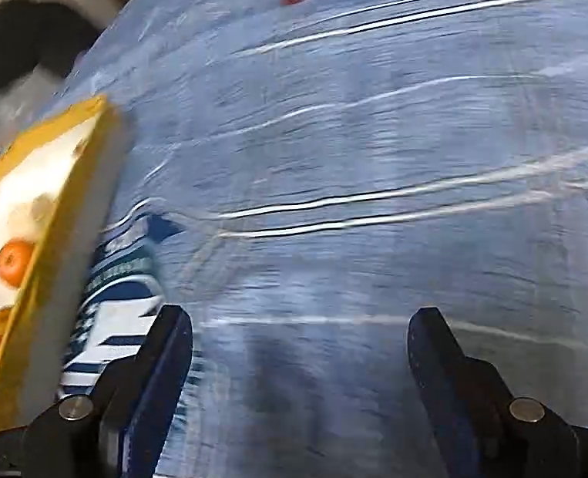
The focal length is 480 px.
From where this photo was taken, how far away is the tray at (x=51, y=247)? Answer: ~250 millimeters
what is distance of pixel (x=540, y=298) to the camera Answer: ~158 millimeters
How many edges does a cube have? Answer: A cube has 12 edges.
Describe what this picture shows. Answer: Two black gripper fingers reach over a blue cloth with whitish lines, with a yellow-edged container holding some roundish items at the left.
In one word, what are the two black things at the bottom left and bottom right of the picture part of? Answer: Gripper
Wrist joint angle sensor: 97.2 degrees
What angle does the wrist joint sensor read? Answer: 97.2 degrees
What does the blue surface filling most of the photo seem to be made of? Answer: Fabric, possibly denim-patterned
